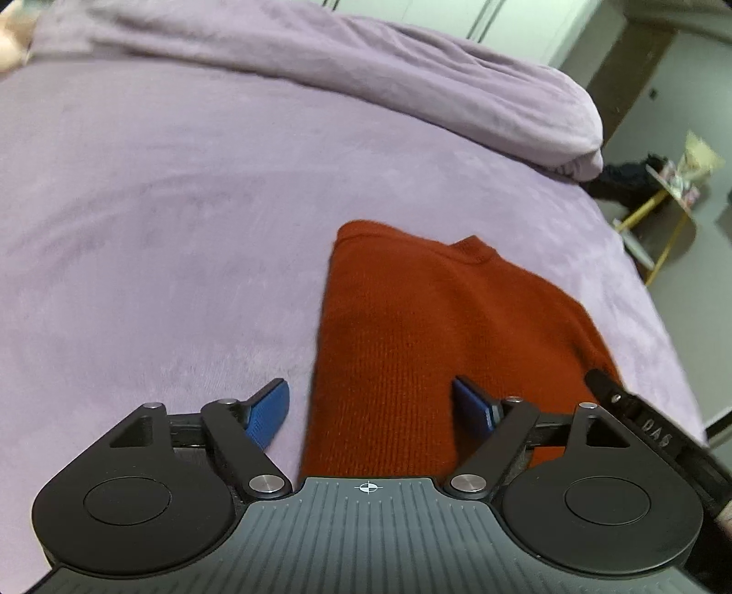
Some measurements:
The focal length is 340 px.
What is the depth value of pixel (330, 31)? around 51.9 centimetres
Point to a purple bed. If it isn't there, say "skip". (160, 220)
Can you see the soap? no
